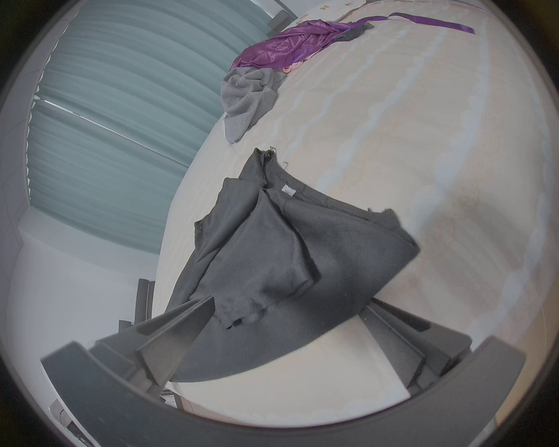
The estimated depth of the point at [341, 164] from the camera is one hundred twenty millimetres.
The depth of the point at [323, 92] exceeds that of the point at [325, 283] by seventy-seven millimetres.
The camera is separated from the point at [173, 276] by four hundred eight millimetres.
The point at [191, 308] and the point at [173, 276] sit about four hundred sixty-six millimetres from each other.
